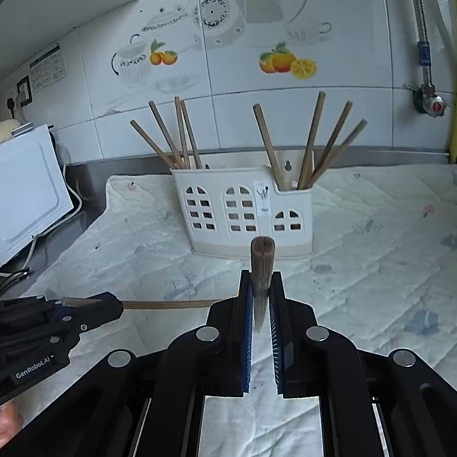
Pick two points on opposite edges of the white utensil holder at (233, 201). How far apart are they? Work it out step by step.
Physical span ≈ 18.8 cm
Edges: (181, 208), (311, 203)
Span in pixels = √((311 − 181)² + (208 − 203)²) = 130 px
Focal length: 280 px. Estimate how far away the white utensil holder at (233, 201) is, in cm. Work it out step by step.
Depth = focal length × physical span ÷ span in pixels = 280 × 18.8 ÷ 130 = 40.5 cm
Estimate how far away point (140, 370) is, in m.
0.067
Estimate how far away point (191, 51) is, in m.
0.472
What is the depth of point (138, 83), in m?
0.526
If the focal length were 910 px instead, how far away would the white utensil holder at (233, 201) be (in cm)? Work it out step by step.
Depth = focal length × physical span ÷ span in pixels = 910 × 18.8 ÷ 130 = 131.6 cm
